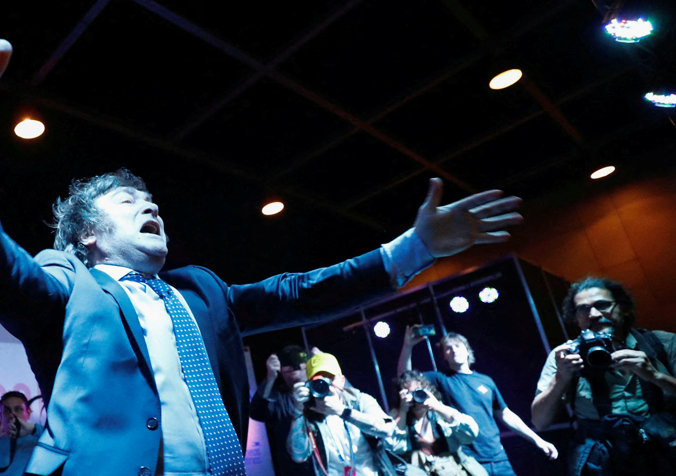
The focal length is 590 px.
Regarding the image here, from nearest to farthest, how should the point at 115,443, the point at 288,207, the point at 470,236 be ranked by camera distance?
the point at 115,443 → the point at 470,236 → the point at 288,207

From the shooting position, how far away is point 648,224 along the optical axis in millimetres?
7178

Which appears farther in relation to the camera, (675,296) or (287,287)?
(675,296)

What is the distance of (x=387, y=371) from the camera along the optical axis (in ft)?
22.2

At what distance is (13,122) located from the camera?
3.88m

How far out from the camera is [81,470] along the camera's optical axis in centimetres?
101

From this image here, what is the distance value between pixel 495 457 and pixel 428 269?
404cm

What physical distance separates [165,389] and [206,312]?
306 millimetres

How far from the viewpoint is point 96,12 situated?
3.30 m

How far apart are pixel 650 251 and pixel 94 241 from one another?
6.96 meters

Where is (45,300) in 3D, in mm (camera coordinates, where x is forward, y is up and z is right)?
(1156, -126, -589)

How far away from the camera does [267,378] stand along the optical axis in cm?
533

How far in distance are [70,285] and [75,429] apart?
1.11 feet

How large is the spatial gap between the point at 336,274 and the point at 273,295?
0.19 metres

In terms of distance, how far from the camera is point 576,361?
107 inches

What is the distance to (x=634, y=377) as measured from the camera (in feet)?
9.28

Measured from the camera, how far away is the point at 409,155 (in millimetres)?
6064

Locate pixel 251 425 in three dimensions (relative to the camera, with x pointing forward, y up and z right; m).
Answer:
(6.76, -2.13, -0.99)

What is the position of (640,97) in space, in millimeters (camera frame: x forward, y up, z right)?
(5986, 1384, 2956)

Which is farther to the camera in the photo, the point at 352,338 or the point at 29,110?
the point at 352,338

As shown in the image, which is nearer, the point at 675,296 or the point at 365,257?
the point at 365,257

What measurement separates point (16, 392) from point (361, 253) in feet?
17.3

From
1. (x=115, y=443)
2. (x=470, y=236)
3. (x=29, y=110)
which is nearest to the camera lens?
(x=115, y=443)
